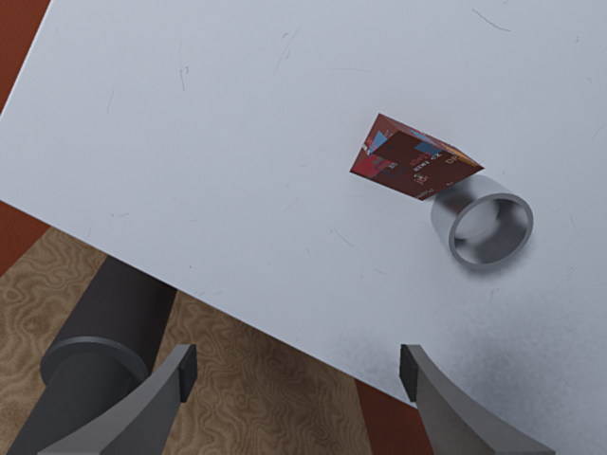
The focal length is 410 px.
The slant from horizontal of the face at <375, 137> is 90°.
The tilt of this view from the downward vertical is 28°.
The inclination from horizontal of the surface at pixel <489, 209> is 0°.
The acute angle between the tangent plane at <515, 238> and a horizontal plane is 88°.
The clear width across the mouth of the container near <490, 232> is 5.4 centimeters.
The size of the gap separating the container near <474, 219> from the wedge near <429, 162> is 0.9 centimeters.
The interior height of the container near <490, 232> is 3.7 centimeters.
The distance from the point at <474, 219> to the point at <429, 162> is 9.1 centimeters.
